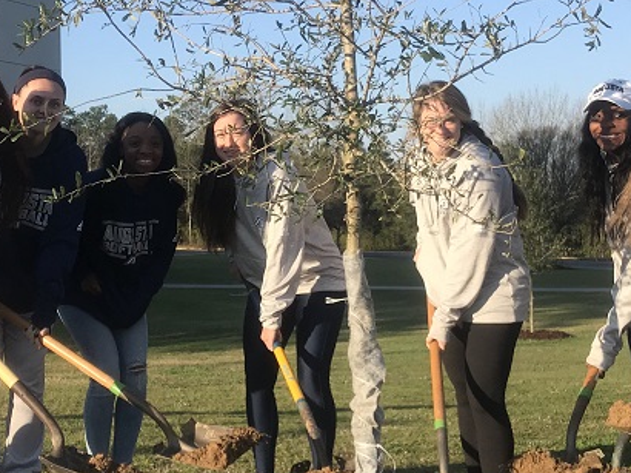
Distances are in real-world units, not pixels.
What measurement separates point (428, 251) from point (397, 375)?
1038 centimetres

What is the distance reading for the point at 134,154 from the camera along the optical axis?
579cm

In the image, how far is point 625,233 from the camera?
522 centimetres

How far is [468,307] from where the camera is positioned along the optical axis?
5314 millimetres

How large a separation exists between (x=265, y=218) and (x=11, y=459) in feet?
5.72

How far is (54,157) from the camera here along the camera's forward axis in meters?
5.92

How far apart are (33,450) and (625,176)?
123 inches

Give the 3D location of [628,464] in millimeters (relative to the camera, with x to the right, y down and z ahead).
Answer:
(1942, 1412, 7576)

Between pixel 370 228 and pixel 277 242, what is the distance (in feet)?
5.47

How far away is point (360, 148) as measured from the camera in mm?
4004

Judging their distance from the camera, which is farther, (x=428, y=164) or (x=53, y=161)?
(x=53, y=161)

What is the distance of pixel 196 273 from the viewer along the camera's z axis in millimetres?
47189

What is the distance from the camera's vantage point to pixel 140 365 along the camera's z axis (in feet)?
21.0

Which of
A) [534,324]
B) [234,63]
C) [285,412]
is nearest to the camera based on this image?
[234,63]

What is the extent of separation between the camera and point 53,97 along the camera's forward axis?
18.5 ft

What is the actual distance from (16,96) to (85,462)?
1.84 meters

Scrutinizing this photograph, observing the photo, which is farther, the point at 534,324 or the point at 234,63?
the point at 534,324

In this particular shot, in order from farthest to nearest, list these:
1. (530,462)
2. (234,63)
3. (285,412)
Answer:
1. (285,412)
2. (530,462)
3. (234,63)

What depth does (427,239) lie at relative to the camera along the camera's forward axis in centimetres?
541

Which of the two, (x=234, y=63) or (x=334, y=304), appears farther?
(x=334, y=304)

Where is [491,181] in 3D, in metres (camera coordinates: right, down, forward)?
(0.71, -0.23, 4.89)

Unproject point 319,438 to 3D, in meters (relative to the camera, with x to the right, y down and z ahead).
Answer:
(0.02, 1.01, 6.08)

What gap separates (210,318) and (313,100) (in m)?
25.5
